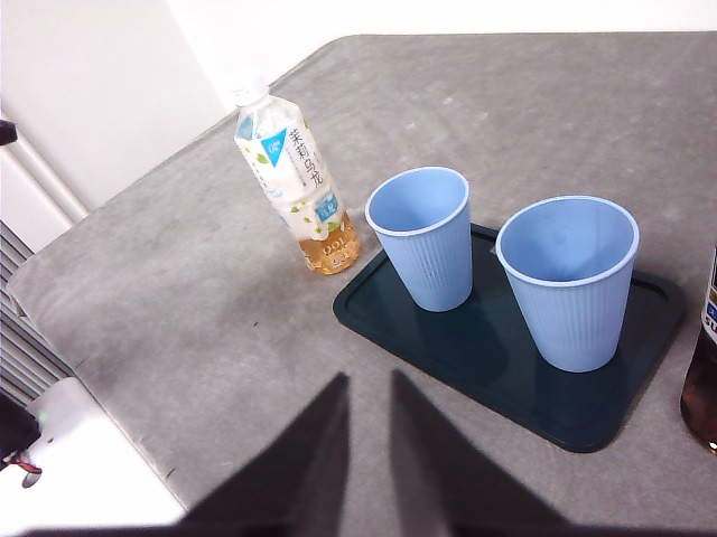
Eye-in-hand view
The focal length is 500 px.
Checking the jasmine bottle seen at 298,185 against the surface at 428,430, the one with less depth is the surface at 428,430.
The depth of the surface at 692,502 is 0.284m.
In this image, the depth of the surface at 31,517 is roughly 0.428m.
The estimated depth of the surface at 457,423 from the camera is 0.362m.
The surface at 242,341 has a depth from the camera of 0.491m.
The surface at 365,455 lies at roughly 0.367m from the camera.
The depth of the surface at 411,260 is 0.384m.
